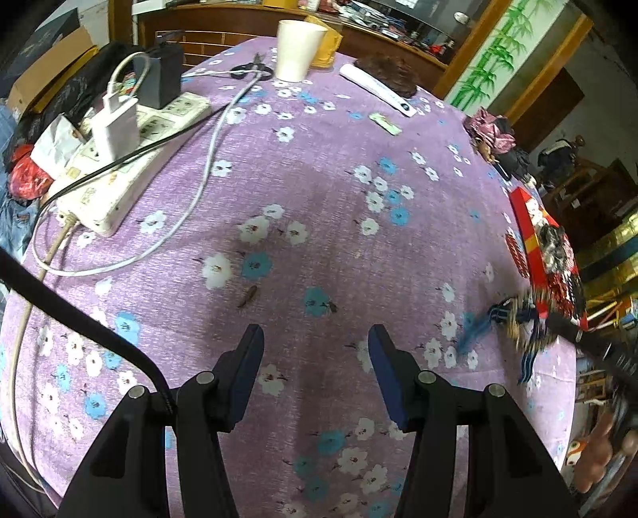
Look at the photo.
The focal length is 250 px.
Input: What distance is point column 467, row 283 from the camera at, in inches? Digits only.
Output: 9.5
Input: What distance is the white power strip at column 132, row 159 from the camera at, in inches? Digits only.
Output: 6.2
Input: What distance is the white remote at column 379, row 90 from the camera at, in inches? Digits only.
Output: 14.1
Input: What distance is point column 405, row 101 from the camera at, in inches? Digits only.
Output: 15.0
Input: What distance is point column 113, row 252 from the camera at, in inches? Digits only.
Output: 6.0
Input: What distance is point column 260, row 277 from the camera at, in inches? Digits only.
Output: 7.2
